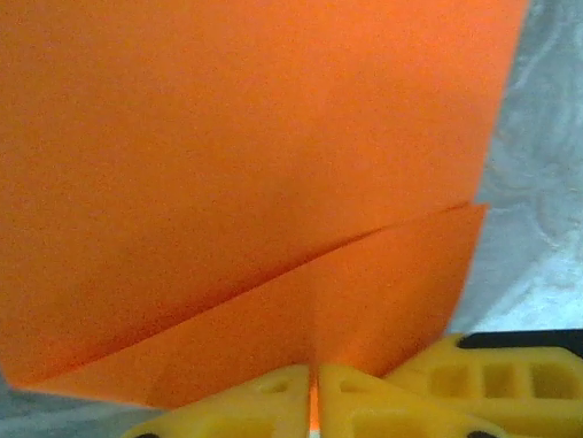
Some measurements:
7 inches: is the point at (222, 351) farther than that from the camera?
no
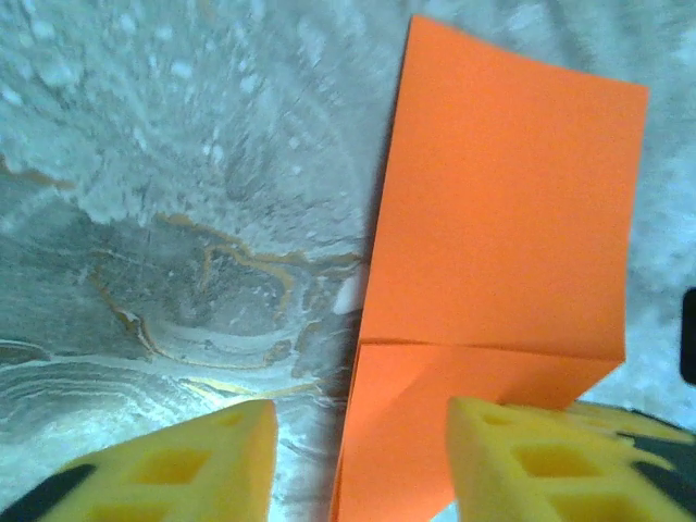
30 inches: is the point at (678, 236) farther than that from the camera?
no
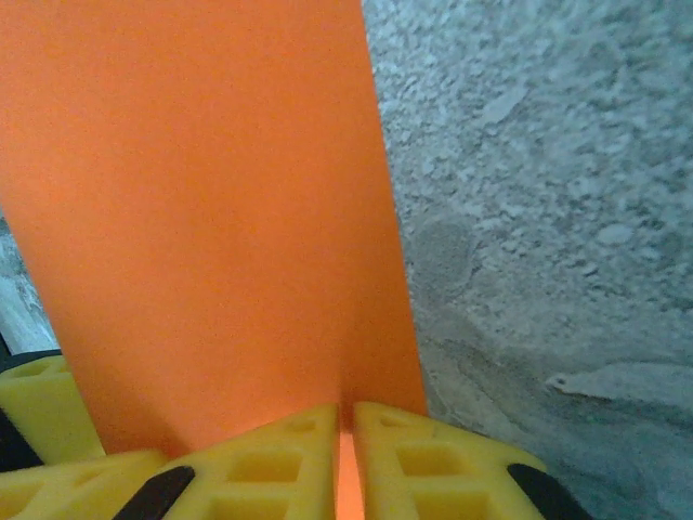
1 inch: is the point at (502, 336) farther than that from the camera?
yes
